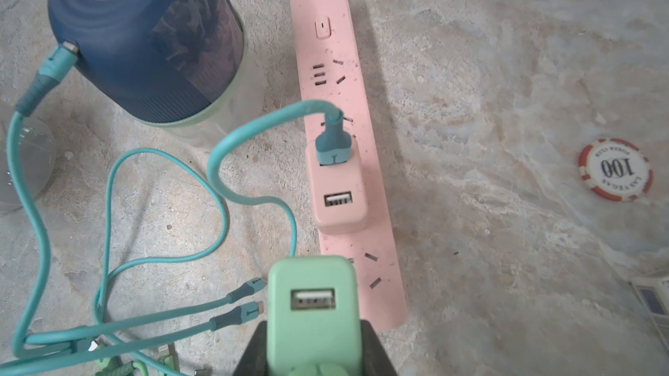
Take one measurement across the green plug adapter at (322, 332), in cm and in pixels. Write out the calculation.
Physical size: about 2.4 cm
Edge pixels: (267, 334), (360, 332)
Apparent size = sqrt((360 - 267)^2 + (334 - 332)^2) = 93 px
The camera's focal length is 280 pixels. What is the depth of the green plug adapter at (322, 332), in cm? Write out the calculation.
Distance from the camera = focal length * physical size / apparent size = 280 * 2.4 / 93 = 7.2 cm
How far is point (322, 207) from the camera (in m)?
0.131
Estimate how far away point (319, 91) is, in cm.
20.1
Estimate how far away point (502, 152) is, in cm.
20.3
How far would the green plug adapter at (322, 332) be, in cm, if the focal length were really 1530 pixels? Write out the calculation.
Distance from the camera = focal length * physical size / apparent size = 1530 * 2.4 / 93 = 39.5 cm
